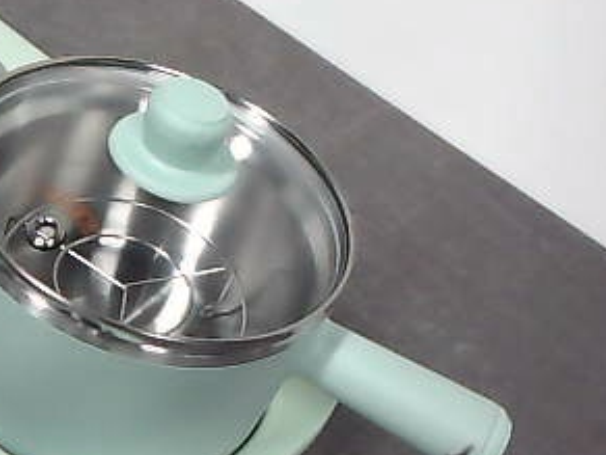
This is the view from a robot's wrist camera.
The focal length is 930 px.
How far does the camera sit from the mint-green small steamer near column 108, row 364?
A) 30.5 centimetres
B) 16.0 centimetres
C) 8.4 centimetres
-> A) 30.5 centimetres
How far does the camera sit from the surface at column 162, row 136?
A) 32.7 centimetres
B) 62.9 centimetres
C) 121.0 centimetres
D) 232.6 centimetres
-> A) 32.7 centimetres
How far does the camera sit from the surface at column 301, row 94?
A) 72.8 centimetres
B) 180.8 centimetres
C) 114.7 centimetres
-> A) 72.8 centimetres
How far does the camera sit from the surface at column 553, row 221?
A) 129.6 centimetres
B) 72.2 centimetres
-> B) 72.2 centimetres
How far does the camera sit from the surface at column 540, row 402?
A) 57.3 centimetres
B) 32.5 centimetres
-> A) 57.3 centimetres
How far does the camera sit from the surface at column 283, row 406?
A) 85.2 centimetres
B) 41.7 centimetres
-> B) 41.7 centimetres
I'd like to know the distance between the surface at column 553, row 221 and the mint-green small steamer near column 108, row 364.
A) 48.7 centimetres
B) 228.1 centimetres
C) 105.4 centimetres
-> A) 48.7 centimetres
